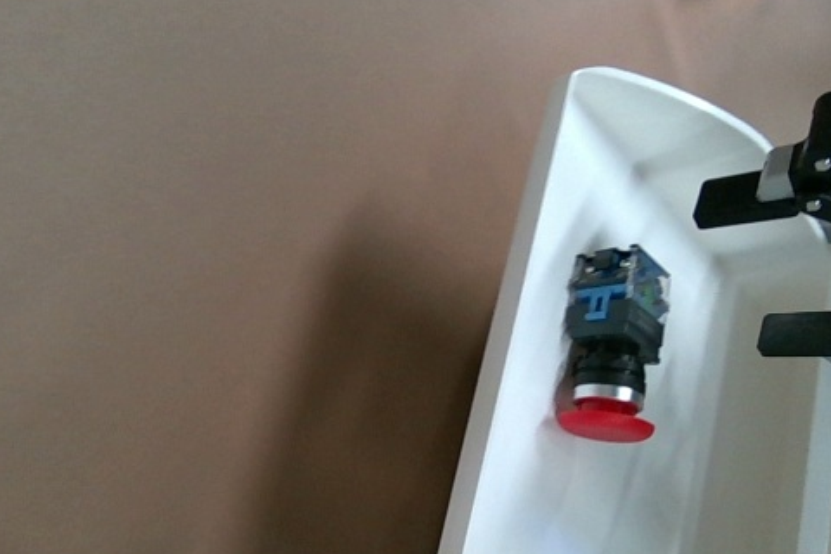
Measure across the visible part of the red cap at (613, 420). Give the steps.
Actual size ≈ 3.9 cm
Edges: (558, 420), (648, 420)
Size in the image = 648 - 558 = 90 px
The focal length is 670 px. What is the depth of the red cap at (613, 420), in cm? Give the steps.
Distance = focal length · actual size / size in the image = 670 · 3.9 / 90 = 29.0 cm
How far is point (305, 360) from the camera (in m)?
0.38
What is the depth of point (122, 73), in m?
0.30
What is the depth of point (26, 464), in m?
0.28
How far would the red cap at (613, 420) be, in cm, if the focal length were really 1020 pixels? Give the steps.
Distance = focal length · actual size / size in the image = 1020 · 3.9 / 90 = 44.2 cm
